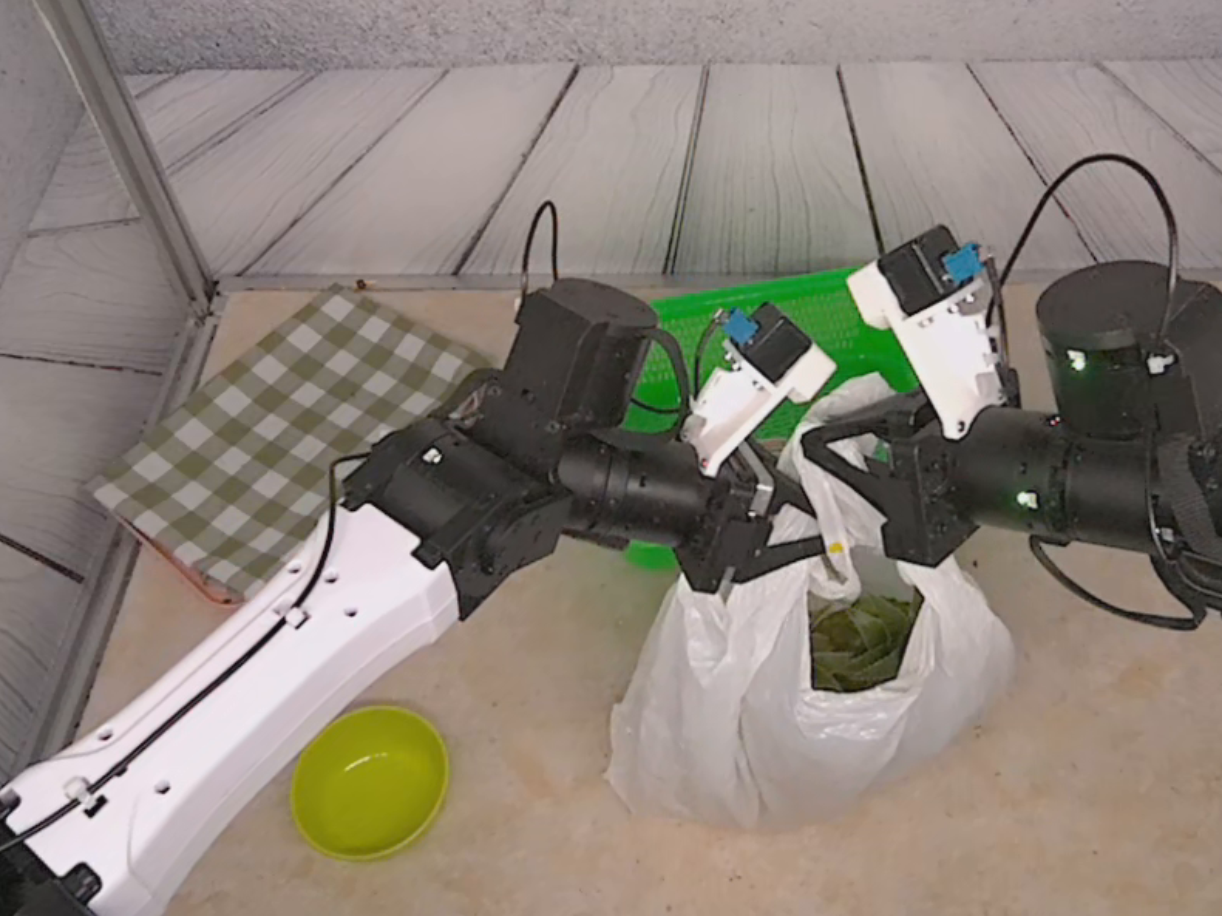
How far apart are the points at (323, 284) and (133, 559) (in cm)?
34.8
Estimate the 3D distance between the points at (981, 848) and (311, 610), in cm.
59.3
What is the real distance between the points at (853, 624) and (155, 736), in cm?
46.8
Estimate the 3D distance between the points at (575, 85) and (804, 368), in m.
0.575
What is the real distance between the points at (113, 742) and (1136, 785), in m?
0.738
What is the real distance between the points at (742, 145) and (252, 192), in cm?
50.1
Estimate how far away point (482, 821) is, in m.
0.875
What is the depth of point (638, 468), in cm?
60.5
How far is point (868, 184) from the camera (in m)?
1.189
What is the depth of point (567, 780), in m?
0.895
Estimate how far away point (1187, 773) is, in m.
0.897
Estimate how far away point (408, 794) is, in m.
0.857
